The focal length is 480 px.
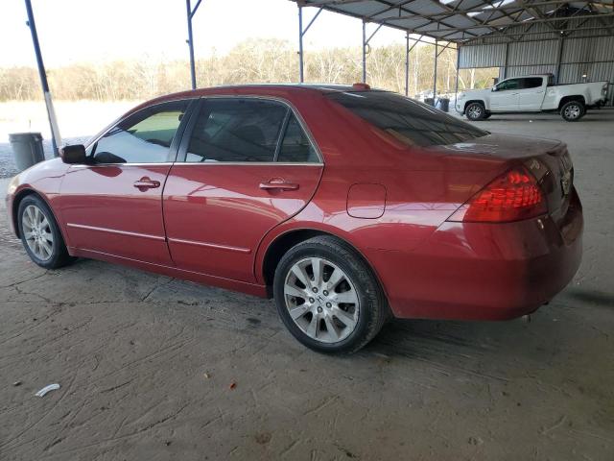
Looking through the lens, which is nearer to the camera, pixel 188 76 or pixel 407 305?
pixel 407 305

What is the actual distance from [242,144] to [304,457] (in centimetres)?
184

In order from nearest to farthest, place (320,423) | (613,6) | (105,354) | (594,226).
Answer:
(320,423), (105,354), (594,226), (613,6)

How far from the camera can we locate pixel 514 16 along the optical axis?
24.1 meters

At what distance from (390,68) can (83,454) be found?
5166cm

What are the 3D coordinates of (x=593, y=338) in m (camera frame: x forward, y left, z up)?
(2.90, -1.74, -0.66)

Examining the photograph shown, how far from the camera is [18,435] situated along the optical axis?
7.29 feet

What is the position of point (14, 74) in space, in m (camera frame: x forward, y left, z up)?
(38.44, 23.58, 12.59)

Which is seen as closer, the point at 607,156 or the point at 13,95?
the point at 607,156

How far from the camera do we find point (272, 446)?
212cm

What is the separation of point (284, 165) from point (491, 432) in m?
1.73

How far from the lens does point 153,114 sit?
358 cm

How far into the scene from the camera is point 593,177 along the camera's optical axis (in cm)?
785

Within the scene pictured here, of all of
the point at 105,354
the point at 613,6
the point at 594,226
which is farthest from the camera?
the point at 613,6

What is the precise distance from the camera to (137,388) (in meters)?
2.55

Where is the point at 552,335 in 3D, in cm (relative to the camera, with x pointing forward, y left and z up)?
(296, -152, -65)

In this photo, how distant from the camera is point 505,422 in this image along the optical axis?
2.21m

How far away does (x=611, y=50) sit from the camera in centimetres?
2723

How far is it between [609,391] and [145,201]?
2998 millimetres

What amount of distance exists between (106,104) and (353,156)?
124ft

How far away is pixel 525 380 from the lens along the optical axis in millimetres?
2525

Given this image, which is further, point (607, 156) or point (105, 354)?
point (607, 156)

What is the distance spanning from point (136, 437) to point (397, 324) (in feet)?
5.71
